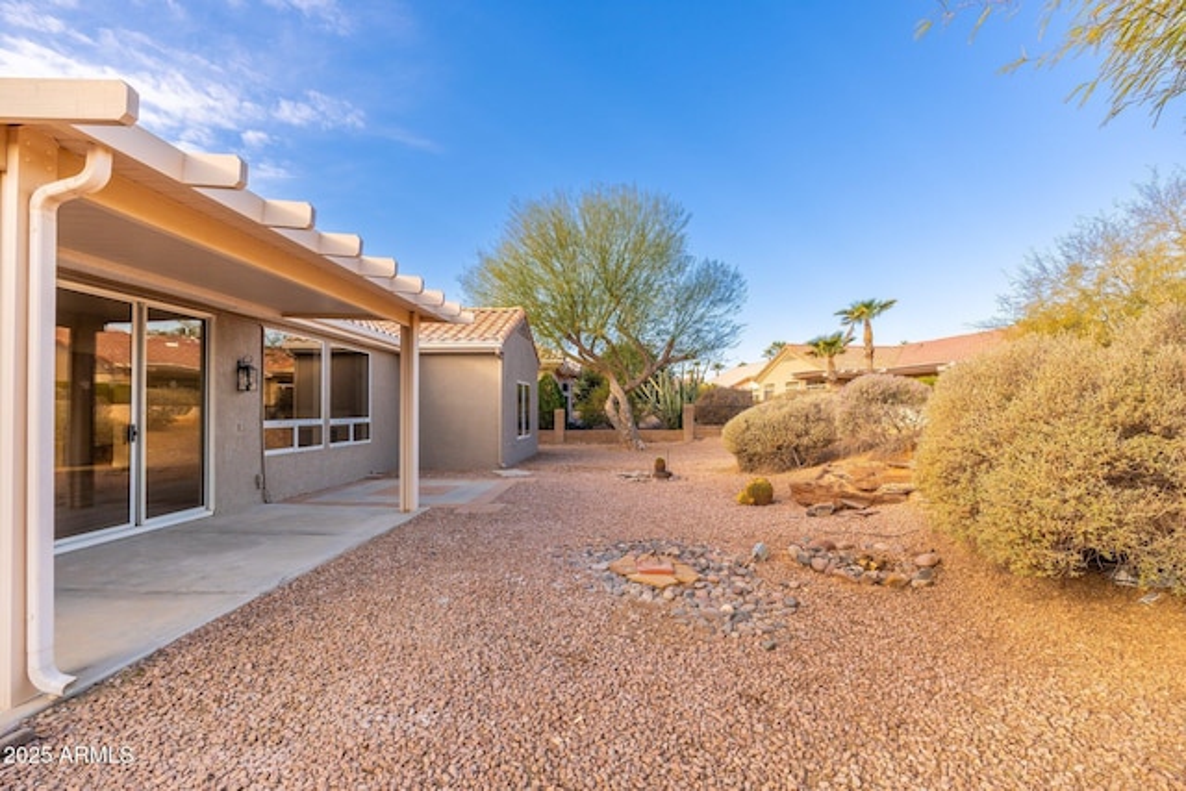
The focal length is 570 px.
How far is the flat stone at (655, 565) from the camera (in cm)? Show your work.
Endpoints: (635, 564), (674, 566)
Physical size ≈ 34.5 cm
Size in pixels = √((674 - 635)² + (566 - 564)²) = 39 px
Depth = focal length × physical size / size in pixels = 570 × 34.5 / 39 = 504.2 cm
